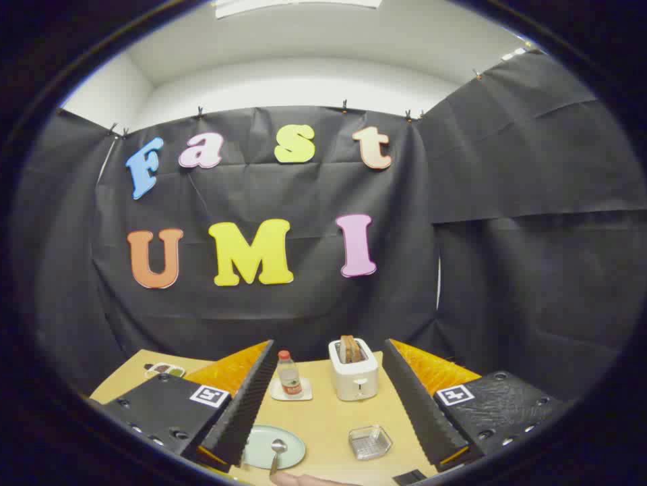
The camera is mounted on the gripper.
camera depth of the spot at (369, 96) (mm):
1064
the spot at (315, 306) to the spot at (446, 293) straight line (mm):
650
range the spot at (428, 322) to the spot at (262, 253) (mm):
924
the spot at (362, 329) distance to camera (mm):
970
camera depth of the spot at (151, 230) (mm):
792
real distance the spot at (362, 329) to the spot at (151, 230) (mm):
1172
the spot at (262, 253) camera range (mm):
902
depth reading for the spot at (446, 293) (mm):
930
